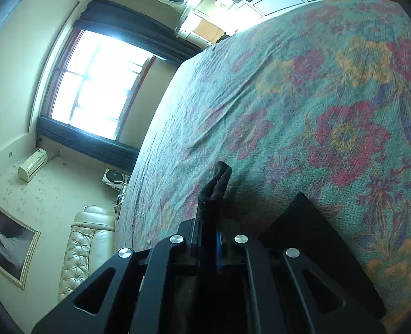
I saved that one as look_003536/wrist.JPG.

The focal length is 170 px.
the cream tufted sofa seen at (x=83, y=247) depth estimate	1.3 metres
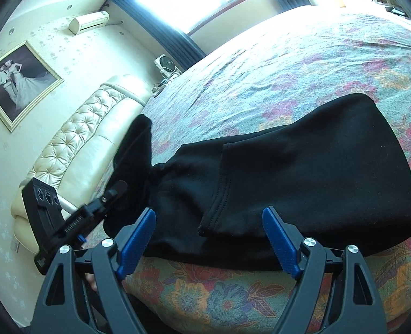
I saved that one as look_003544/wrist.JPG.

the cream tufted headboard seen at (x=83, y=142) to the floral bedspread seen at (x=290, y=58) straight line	1.4 metres
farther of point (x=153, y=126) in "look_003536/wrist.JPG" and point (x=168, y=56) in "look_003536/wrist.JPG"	Point (x=168, y=56) in "look_003536/wrist.JPG"
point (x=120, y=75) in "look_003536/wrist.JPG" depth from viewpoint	2.4 metres
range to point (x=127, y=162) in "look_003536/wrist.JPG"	2.9 metres
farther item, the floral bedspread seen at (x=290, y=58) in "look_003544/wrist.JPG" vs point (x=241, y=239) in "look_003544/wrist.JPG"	The floral bedspread seen at (x=290, y=58) in "look_003544/wrist.JPG"
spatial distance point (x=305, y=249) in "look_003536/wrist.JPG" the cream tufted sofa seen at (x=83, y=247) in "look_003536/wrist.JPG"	2.0 metres
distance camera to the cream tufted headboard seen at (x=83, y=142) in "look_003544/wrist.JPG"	1.1 metres
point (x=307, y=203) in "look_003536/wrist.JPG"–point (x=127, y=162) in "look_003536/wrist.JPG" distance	3.2 metres
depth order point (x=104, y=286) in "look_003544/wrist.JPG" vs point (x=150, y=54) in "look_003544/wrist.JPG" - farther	Point (x=150, y=54) in "look_003544/wrist.JPG"
